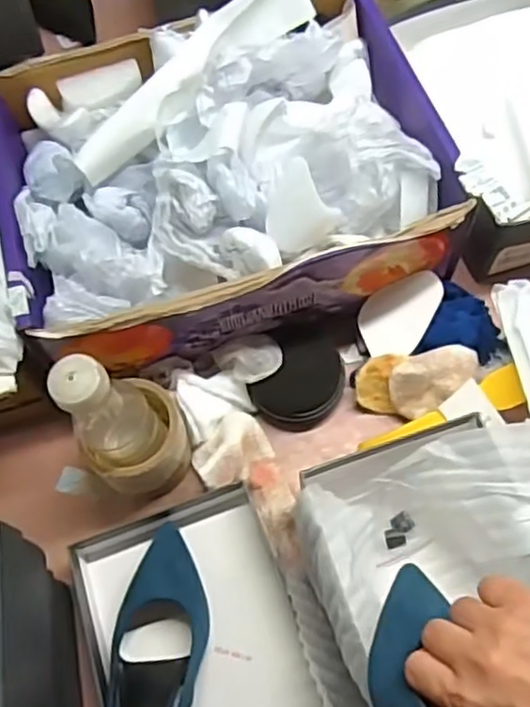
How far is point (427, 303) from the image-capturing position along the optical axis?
642 mm

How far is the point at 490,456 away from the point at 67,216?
41.0 centimetres

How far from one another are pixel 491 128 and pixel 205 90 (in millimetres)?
329

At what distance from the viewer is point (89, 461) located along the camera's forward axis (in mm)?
585

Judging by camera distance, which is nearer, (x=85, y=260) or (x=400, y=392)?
(x=85, y=260)

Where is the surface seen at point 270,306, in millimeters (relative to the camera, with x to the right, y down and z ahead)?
(5, -43, 624)

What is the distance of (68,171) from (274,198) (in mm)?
194

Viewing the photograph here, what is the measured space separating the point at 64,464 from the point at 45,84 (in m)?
0.39

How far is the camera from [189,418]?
2.049ft

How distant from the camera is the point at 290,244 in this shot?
642 mm

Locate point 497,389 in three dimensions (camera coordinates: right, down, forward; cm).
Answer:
(21.6, 3.3, 62.6)

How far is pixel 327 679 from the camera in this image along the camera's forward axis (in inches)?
20.60

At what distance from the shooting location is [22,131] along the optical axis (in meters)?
0.71

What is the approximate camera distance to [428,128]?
0.62 meters

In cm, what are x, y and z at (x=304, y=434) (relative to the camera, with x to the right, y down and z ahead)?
(3.8, 7.8, 65.1)

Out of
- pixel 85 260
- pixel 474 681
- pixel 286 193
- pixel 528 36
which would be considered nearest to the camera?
pixel 474 681

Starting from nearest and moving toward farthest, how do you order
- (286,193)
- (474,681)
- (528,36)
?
1. (474,681)
2. (286,193)
3. (528,36)

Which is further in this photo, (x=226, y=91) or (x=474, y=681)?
(x=226, y=91)

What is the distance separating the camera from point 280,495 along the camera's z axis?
0.62m

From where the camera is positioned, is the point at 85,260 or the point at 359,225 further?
the point at 359,225

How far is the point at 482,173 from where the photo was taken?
2.402 feet

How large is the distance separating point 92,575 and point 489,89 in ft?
2.15

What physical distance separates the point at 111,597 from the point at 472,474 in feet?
1.09
